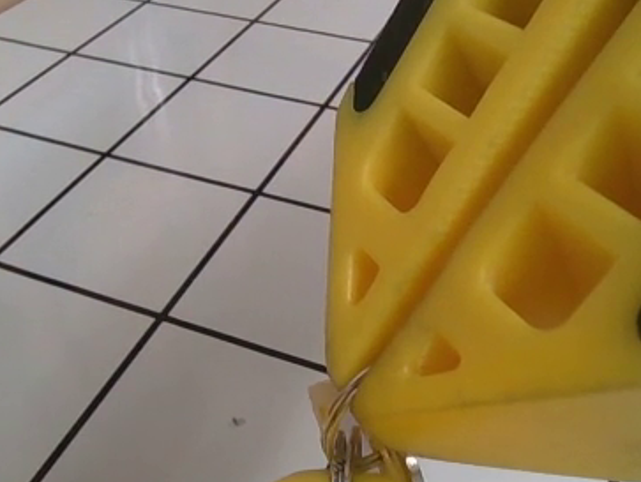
Need depth of pixel x=36, y=228 from the camera.
Around 366 millimeters.

If I'm looking through this camera, how far away is pixel x=43, y=182?
Around 397 millimeters.

What's the depth to pixel x=569, y=368?
Around 62 millimeters.

At what distance from the camera does pixel x=301, y=406 appear?
Around 281 millimeters.

